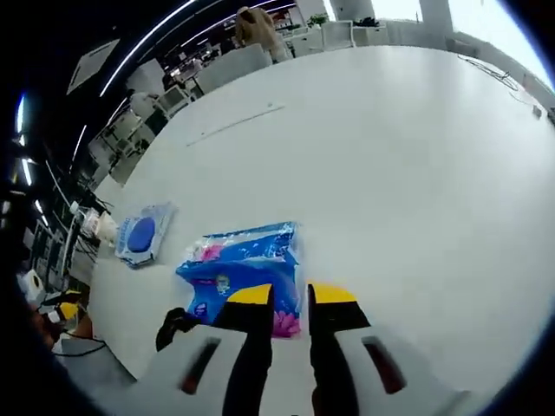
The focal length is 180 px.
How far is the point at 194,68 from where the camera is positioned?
253.9 cm

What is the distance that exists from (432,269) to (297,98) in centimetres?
40.2

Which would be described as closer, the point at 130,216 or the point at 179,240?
the point at 179,240

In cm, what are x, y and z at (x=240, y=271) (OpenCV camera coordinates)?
(-4.1, 6.2, 15.5)

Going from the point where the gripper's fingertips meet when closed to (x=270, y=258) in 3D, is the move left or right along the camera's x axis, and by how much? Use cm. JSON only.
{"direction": "left", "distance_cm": 2.4}

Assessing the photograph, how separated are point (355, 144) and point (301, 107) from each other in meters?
0.171

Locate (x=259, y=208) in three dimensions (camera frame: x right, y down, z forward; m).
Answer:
(-0.032, 0.006, 0.220)

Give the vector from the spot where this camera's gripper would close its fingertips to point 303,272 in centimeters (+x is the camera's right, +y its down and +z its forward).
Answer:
(0.5, 0.8, 3.1)

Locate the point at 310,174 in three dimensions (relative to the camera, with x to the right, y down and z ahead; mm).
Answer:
(29, -35, 223)

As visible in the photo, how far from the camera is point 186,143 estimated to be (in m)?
0.460

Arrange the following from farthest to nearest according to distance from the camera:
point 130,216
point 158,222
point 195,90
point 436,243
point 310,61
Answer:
point 195,90
point 310,61
point 130,216
point 158,222
point 436,243

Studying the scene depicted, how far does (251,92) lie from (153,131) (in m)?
3.754

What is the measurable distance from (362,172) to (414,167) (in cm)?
6.8

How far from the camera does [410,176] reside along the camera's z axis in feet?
0.564

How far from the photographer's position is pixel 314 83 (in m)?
0.397

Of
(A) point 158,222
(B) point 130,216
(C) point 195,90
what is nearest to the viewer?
(A) point 158,222

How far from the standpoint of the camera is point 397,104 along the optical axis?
0.824 feet

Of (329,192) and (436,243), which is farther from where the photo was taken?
(329,192)

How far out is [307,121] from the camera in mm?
295

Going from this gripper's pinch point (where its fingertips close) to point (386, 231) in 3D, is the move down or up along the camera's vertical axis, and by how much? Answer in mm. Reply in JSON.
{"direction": "up", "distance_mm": 29}

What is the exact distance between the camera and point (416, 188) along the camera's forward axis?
0.162m

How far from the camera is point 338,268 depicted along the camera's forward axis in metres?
0.150

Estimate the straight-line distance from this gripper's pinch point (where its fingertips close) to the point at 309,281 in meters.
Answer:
0.031

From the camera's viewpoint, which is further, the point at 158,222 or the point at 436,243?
the point at 158,222

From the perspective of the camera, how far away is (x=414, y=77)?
0.297m

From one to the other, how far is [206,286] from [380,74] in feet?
1.833

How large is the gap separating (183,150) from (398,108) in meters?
0.514
